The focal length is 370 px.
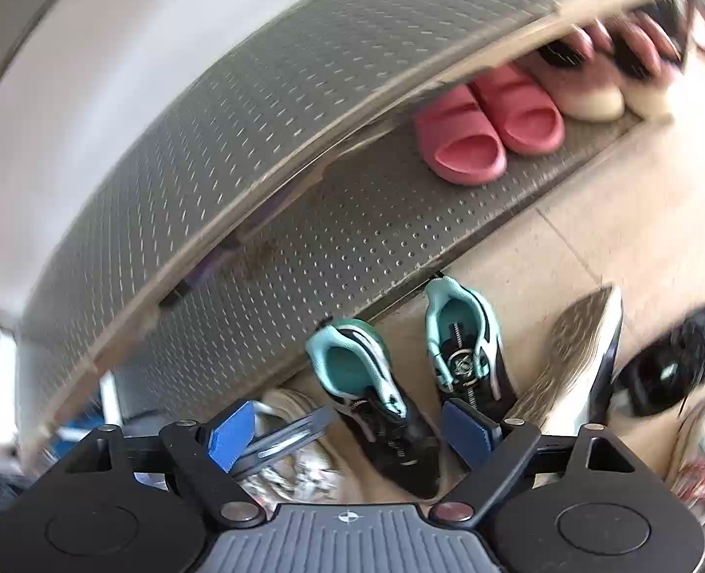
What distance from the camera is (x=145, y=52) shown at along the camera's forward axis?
0.36 metres

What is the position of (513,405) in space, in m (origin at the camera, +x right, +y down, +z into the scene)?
(0.179, 0.130, 0.364)

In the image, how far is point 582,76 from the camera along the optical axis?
0.35 meters

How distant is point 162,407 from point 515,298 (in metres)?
0.61

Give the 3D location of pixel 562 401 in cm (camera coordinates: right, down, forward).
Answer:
(19.6, 10.3, 29.0)

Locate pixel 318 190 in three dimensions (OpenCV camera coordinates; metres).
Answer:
(-0.053, -0.152, 0.567)

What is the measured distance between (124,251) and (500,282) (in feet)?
1.44

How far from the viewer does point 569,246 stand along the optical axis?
0.43m

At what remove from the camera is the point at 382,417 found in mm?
378

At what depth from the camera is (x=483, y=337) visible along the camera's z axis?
362 mm

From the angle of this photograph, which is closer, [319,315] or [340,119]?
[340,119]

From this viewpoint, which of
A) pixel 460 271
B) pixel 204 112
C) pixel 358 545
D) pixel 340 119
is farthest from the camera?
pixel 460 271

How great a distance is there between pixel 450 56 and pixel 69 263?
0.50 metres

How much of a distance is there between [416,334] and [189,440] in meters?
0.41

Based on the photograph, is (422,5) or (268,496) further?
(268,496)

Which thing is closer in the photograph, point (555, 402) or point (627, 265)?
point (555, 402)

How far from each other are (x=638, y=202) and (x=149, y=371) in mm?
879

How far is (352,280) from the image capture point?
1.606 ft

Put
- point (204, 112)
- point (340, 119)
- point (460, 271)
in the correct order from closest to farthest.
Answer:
point (340, 119) < point (204, 112) < point (460, 271)

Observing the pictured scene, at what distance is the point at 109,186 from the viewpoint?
1.321 ft

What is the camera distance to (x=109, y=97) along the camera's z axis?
37.9 centimetres

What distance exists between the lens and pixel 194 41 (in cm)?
37.6

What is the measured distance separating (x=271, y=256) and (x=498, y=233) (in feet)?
1.11
